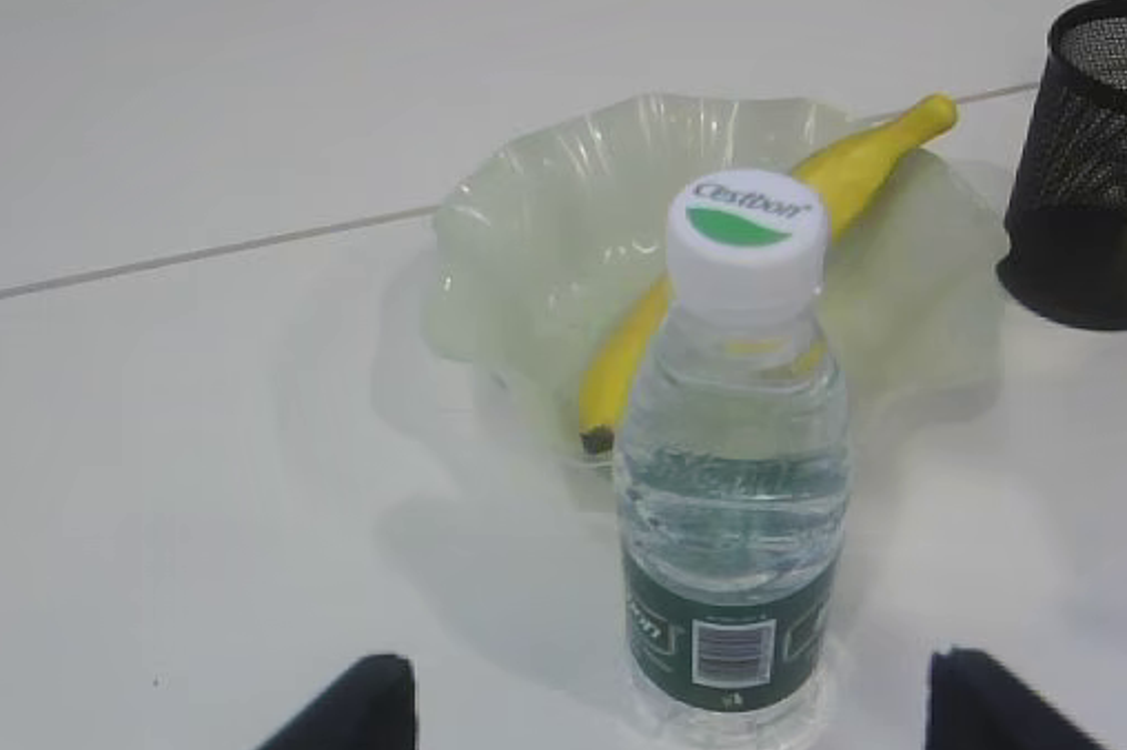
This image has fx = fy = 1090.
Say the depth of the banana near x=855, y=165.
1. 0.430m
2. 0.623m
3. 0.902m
1.
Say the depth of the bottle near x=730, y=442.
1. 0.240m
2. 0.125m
1.
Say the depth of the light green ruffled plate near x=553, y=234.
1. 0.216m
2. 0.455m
2.
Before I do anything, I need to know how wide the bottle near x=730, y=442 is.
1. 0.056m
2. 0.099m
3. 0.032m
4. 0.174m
1.
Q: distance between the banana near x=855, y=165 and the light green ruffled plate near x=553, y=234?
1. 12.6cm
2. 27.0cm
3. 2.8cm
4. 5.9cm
1.
